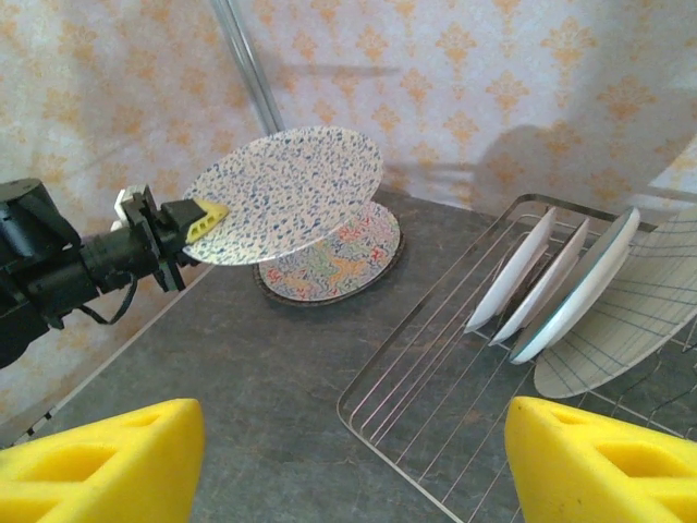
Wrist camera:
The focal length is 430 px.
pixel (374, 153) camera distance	19.5 inches
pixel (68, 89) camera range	24.4 inches
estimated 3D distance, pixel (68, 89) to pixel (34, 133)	3.2 inches
